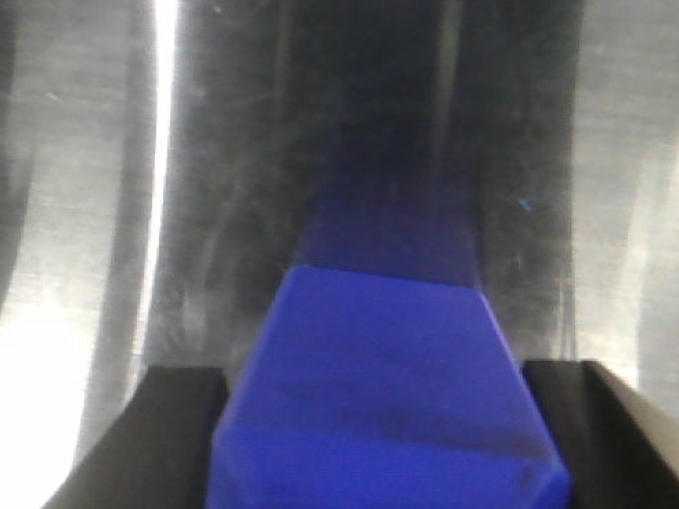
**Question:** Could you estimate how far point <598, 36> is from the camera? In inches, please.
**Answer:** ~5.2 in.

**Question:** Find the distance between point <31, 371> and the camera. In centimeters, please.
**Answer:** ~16.1 cm.

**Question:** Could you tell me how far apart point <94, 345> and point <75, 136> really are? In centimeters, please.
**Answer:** ~4.7 cm.

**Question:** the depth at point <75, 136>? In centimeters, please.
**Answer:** ~14.6 cm.

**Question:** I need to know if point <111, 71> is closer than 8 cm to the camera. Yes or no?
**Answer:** No.

